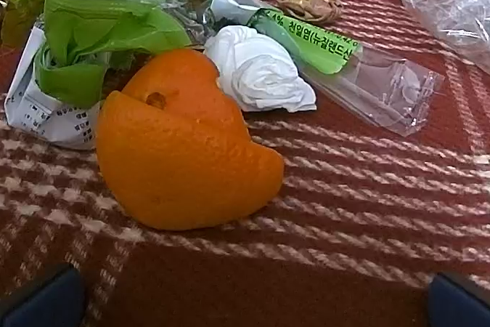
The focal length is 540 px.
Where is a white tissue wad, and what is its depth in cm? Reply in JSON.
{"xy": [259, 70], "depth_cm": 21.4}
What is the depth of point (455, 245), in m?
0.168
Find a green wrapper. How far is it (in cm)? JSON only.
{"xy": [106, 31], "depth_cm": 17.6}
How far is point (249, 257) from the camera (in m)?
0.164
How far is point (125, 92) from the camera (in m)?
0.175
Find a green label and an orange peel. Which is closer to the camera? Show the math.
Green label: pixel (316, 45), depth ~ 23.7 cm
Orange peel: pixel (181, 148), depth ~ 15.9 cm
Comparison: 15.9 < 23.7
Answer: orange peel
